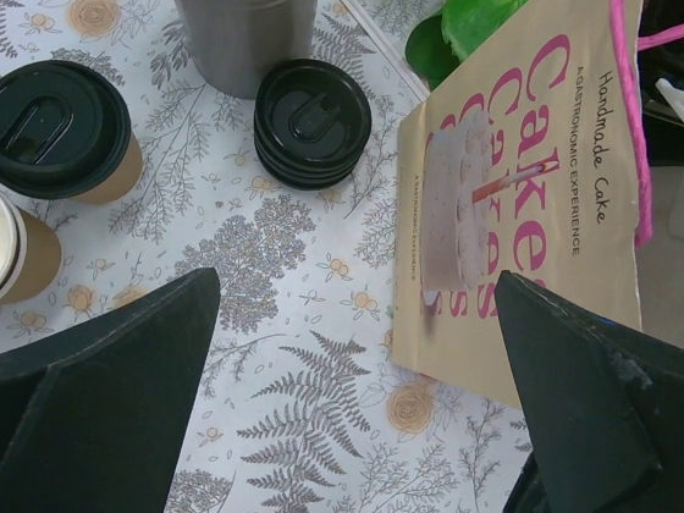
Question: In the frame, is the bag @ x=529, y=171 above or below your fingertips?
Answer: above

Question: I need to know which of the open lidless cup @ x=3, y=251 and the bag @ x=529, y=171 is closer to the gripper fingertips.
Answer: the bag

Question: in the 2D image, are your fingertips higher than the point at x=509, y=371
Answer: yes

